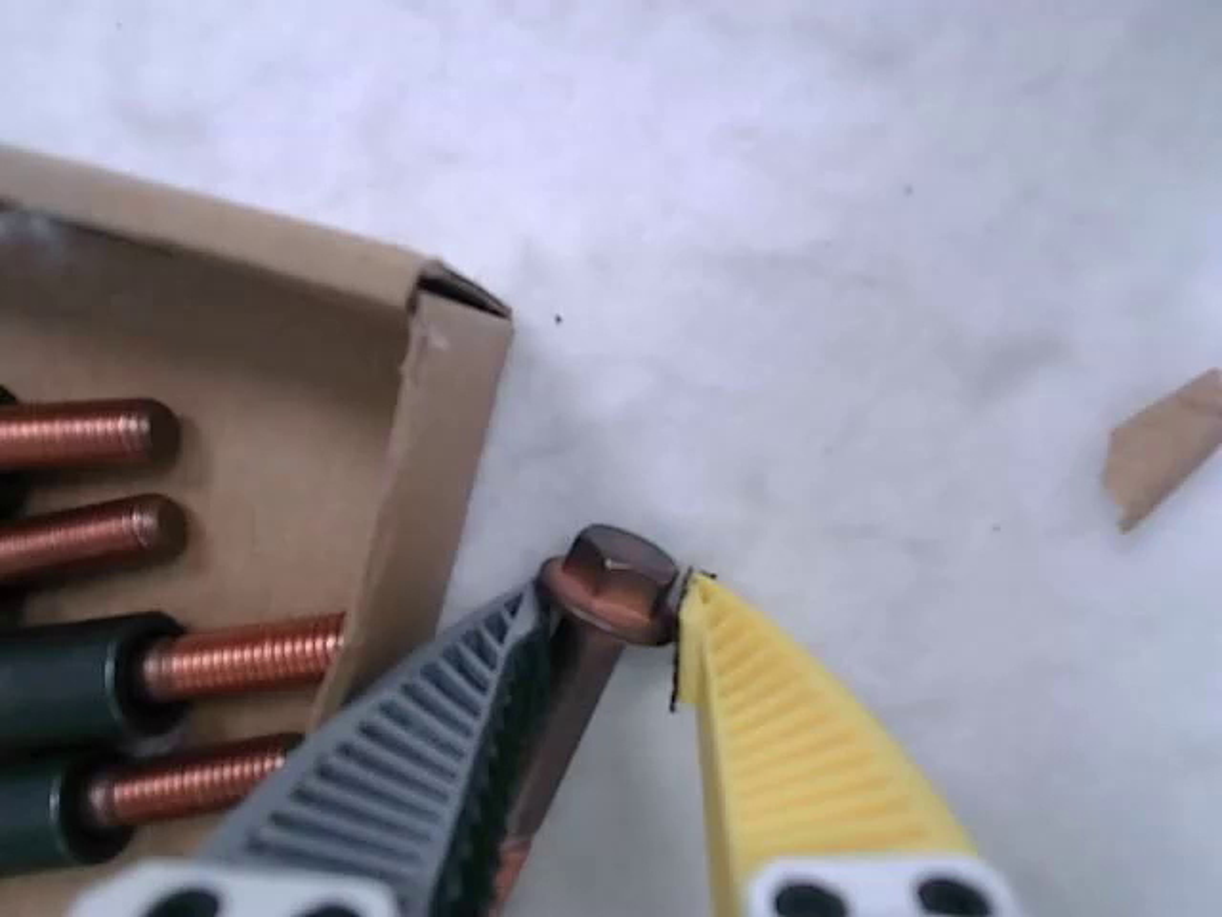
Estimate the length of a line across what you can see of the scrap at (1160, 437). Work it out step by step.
Physical size ≈ 1.3 cm
Endpoints: (1136, 410), (1192, 473)
Apparent size = √((1192 − 1136)² + (473 − 410)²) = 84 px
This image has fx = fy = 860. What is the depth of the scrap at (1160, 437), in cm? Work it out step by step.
Depth = focal length × physical size / apparent size = 860 × 1.3 / 84 = 13.3 cm
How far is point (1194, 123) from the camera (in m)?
0.119
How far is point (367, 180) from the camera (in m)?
0.141
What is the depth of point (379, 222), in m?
0.142
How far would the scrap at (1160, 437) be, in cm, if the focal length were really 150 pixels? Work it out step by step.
Depth = focal length × physical size / apparent size = 150 × 1.3 / 84 = 2.3 cm
